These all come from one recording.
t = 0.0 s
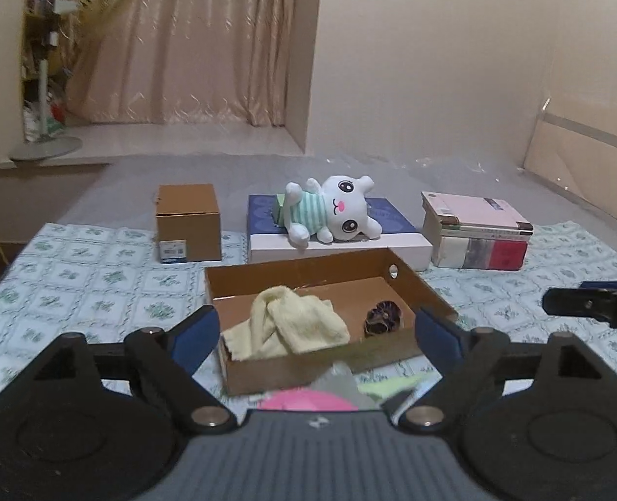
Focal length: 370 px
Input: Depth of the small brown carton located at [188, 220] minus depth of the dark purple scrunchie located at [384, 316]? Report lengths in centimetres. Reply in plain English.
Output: The small brown carton located at [188, 220] is 11.5 cm farther back.
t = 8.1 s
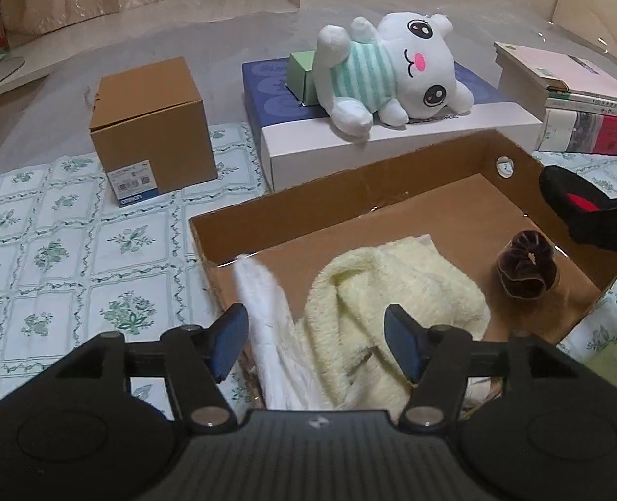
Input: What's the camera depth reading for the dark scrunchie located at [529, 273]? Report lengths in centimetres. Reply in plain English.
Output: 26.0 cm or so.
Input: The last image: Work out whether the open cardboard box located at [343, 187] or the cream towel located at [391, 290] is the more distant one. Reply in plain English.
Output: The open cardboard box is more distant.
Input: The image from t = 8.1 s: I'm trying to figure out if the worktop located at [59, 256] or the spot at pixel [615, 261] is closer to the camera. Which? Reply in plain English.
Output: The spot at pixel [615, 261].
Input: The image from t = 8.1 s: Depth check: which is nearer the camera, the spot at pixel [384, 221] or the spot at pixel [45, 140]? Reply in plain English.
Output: The nearer one is the spot at pixel [384, 221].
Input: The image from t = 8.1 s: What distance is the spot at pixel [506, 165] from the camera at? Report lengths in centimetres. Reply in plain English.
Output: Close to 35.8 cm.
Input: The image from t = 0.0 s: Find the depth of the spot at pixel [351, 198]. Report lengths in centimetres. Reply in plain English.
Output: Close to 65.9 cm.
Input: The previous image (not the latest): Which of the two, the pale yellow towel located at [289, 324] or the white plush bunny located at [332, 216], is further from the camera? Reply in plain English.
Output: The white plush bunny is more distant.
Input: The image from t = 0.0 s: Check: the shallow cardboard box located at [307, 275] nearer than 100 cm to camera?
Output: yes
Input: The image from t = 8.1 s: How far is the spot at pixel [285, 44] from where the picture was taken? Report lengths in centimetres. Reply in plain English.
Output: Roughly 69.7 cm.
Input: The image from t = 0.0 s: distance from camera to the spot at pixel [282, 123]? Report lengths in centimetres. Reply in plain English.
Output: Estimated at 202.7 cm.
